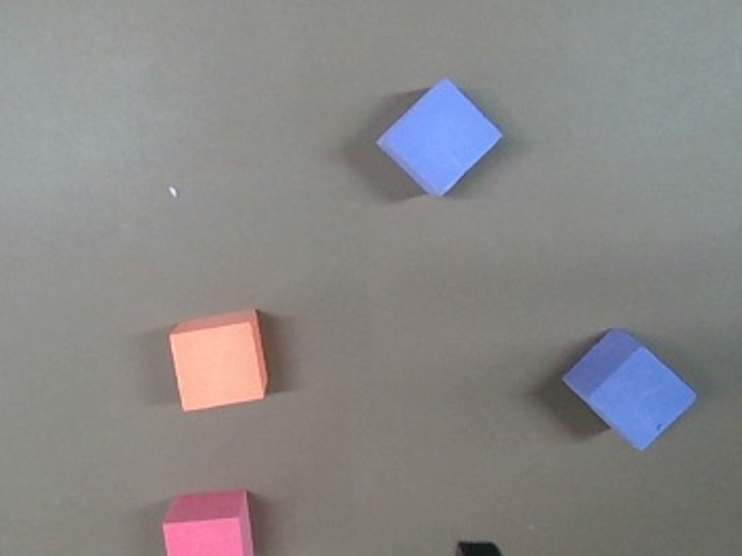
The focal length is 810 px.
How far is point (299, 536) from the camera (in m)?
0.681
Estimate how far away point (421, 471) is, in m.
0.671
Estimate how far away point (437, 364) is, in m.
0.660
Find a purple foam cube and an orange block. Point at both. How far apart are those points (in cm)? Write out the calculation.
Purple foam cube: at (444, 132), depth ≈ 57.9 cm
Orange block: at (216, 350), depth ≈ 60.3 cm
Gap in the image plane ≈ 22.7 cm
Depth gap = 60.3 − 57.9 = 2.4 cm
Total distance = √(gap in the image plane² + depth gap²) = √(22.7² + 2.4²) = 22.8 cm
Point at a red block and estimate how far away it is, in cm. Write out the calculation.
Location: (207, 527)
Opposite edges: (165, 547), (252, 538)
Size in the image = √((252 − 165)² + (547 − 538)²) = 87 px
Actual size ≈ 6.9 cm
Distance = focal length × actual size ÷ size in the image = 810 × 6.9 ÷ 87 = 64.2 cm
